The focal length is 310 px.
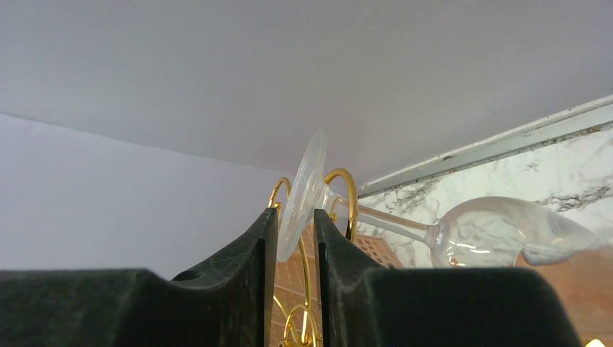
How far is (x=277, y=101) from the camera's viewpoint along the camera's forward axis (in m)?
0.459

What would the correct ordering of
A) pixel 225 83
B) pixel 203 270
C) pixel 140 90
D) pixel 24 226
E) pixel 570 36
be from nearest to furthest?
pixel 203 270 → pixel 570 36 → pixel 225 83 → pixel 140 90 → pixel 24 226

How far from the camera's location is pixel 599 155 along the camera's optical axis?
0.344 metres

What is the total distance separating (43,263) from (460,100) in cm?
81.7

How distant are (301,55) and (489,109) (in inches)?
10.28

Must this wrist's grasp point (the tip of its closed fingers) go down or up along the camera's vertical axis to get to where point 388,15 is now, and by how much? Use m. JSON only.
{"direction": "up", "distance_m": 0.163}

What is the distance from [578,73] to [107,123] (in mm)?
764

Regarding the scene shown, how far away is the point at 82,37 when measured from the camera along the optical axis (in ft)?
1.187

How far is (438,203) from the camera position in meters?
0.559

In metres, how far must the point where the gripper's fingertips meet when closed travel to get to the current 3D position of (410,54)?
0.256

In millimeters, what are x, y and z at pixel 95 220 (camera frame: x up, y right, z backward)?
(-99, -463, -676)

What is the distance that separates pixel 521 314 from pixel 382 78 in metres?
0.373

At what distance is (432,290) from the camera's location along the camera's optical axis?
0.106ft

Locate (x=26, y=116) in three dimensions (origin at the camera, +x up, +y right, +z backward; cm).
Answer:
(12.5, -59.7, -65.6)

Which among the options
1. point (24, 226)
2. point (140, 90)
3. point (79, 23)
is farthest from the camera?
point (24, 226)

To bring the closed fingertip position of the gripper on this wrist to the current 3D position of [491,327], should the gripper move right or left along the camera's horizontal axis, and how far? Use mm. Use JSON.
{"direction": "right", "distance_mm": 23}

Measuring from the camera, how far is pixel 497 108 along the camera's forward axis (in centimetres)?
40.9

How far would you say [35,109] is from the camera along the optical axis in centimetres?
60.6

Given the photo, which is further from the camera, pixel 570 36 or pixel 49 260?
pixel 49 260

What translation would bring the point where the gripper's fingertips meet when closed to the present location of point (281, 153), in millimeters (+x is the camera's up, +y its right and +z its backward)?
(67, -53, -538)

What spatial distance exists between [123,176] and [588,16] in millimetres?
809

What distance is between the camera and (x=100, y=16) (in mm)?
324

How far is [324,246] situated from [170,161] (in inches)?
29.24

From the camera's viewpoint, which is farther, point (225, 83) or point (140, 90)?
point (140, 90)

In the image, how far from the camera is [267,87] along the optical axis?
42.2 cm

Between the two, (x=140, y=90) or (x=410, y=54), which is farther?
(x=140, y=90)

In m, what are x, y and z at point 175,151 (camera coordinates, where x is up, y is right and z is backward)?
(0.059, -0.325, -0.763)
